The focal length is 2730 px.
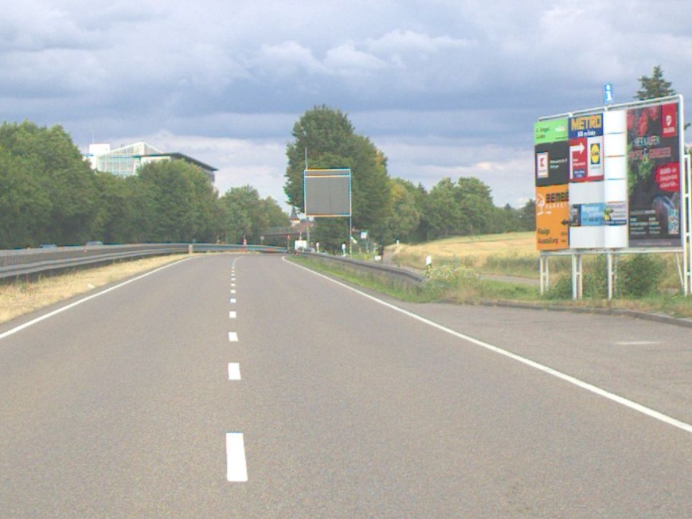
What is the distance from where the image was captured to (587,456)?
61.3ft

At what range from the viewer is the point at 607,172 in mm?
55940

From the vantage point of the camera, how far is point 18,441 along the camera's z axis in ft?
65.1

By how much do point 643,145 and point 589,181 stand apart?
3158mm

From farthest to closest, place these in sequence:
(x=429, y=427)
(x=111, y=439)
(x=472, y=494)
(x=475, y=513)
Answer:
(x=429, y=427), (x=111, y=439), (x=472, y=494), (x=475, y=513)

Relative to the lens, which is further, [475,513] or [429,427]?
[429,427]

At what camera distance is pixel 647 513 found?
14763 millimetres

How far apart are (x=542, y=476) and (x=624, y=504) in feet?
5.85

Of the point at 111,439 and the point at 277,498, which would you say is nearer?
the point at 277,498

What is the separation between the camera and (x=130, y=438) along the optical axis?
1993 cm

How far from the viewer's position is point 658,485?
1642 centimetres

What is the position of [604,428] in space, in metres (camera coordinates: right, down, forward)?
(1.98, 1.29, 20.98)

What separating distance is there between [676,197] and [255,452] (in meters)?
34.4

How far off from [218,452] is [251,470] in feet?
4.91

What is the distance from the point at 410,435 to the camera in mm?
20448

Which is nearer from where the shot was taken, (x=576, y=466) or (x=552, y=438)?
(x=576, y=466)

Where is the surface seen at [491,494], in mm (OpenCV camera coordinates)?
(845, 1358, 15865)

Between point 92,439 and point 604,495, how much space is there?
5.25m

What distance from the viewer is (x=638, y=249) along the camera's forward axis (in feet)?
179

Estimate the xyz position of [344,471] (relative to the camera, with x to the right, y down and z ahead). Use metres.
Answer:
(-0.01, 1.36, 17.55)

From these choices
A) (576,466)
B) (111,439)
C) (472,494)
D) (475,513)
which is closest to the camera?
(475,513)

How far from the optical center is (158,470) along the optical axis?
1754cm

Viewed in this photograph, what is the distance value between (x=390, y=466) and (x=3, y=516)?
3.83 metres
